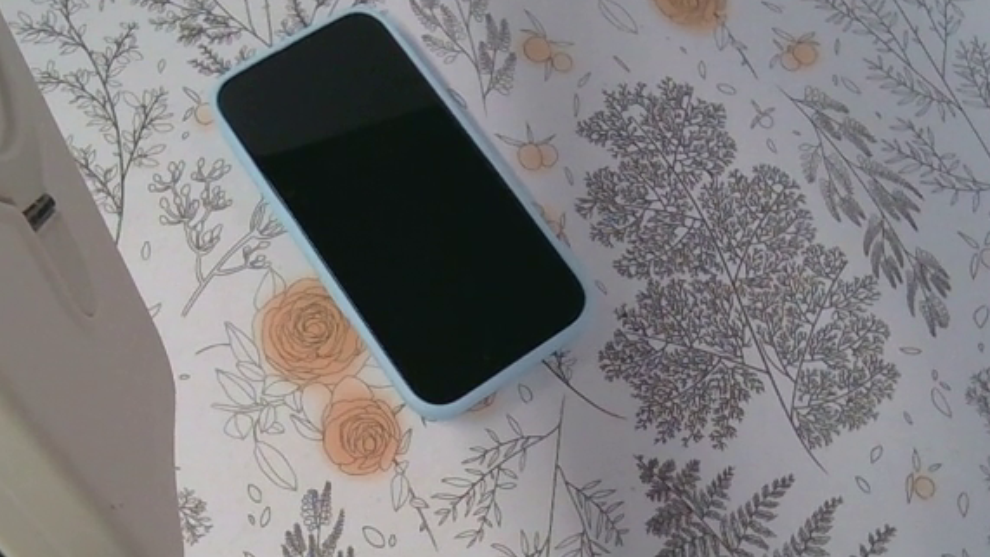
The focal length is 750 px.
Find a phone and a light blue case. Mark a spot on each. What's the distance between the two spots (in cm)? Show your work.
Phone: pixel (451, 276), depth: about 25.6 cm
Light blue case: pixel (436, 410), depth: about 24.6 cm
Offset in the image plane: about 4.6 cm
Depth offset = 25.6 - 24.6 = 1.0 cm
Straight-line distance = sqrt(offset in the image plane^2 + depth offset^2) = sqrt(4.6^2 + 1.0^2) = 4.7 cm
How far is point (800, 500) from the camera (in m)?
0.253
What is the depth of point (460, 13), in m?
0.295
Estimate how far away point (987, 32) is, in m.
0.301
